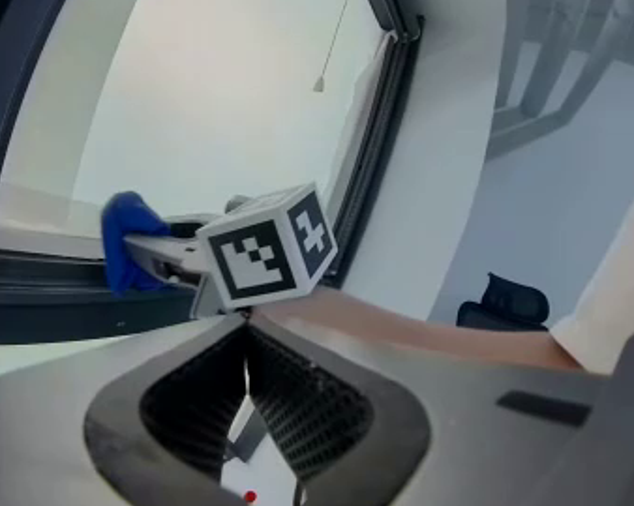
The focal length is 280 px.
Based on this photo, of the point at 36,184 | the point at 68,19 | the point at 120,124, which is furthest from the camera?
the point at 120,124

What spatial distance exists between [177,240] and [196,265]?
49mm

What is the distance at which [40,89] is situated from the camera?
0.159m

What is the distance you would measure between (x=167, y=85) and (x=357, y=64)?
0.594 m

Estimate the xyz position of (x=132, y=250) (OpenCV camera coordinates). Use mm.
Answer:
(-175, 5, 239)

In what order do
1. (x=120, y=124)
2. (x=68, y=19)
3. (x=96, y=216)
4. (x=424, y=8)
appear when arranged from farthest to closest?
(x=424, y=8), (x=96, y=216), (x=120, y=124), (x=68, y=19)

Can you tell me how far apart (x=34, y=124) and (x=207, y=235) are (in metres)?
0.229

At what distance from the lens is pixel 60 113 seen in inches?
7.49

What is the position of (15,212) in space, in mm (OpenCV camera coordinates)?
(-312, -21, 195)

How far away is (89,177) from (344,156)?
2.223ft

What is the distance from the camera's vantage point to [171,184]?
0.360 metres

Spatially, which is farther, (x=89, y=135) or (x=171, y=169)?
(x=171, y=169)

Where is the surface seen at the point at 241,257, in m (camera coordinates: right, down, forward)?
(-0.051, 0.004, 0.191)

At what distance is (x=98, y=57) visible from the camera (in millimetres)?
193

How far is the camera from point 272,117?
0.482 m

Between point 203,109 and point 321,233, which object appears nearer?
point 321,233

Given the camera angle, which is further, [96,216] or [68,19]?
[96,216]

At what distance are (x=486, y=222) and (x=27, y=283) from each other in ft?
6.326

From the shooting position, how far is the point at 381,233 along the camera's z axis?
33.40 inches

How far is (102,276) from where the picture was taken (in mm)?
264

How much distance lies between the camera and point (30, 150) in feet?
0.596

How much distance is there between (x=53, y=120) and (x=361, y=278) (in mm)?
819

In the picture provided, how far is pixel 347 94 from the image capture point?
2.287 ft
